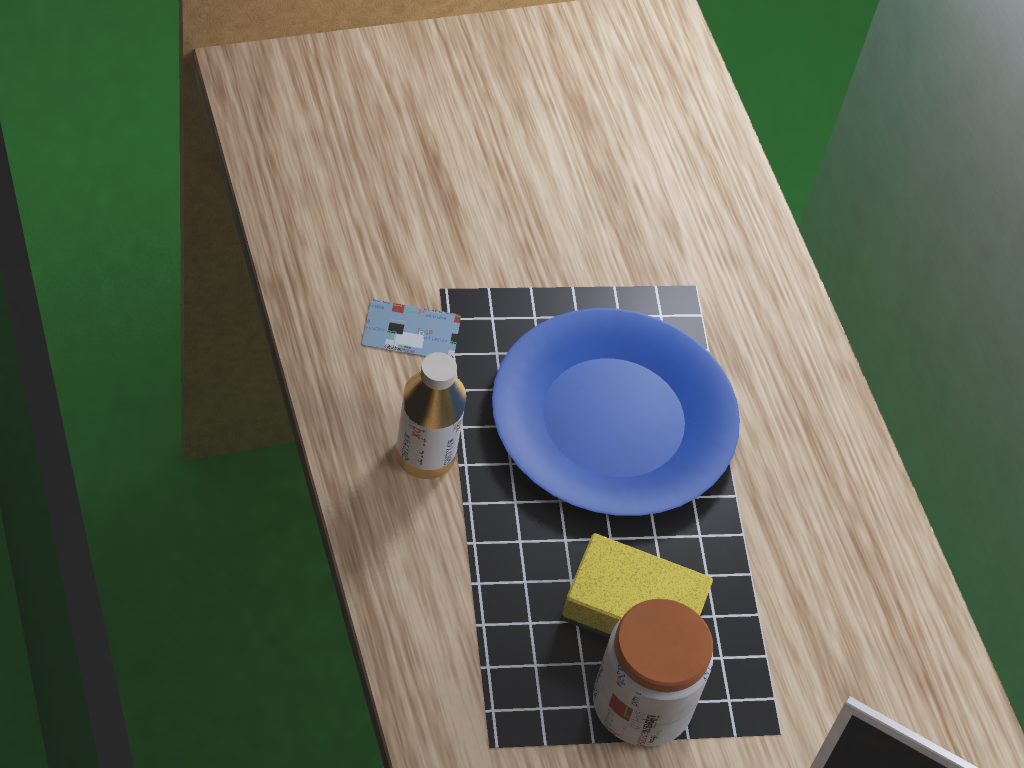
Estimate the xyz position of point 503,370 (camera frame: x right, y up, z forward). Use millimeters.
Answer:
(-8, 12, 2027)

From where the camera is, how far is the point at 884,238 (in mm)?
2600

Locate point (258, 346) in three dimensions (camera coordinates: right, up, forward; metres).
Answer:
(-0.309, 0.046, 2.690)

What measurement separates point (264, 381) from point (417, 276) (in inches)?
27.50

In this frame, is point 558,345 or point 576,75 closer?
point 558,345

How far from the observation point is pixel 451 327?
6.785 ft

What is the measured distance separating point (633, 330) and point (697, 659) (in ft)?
1.34

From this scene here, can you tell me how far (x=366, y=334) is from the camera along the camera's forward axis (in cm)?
205.2

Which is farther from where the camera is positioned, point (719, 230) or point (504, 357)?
point (719, 230)

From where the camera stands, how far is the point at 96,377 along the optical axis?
9.549 feet

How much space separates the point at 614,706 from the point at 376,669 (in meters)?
0.20

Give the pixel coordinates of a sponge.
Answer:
[626, 585]

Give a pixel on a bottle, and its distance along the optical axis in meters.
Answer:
(431, 418), 1.893 meters

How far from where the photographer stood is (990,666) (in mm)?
1930

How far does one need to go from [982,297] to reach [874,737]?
33.21 inches

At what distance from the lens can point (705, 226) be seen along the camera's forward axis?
2177 millimetres

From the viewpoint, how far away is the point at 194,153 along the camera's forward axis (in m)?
2.36

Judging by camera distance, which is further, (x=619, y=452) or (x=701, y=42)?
(x=701, y=42)

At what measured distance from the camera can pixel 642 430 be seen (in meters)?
2.02
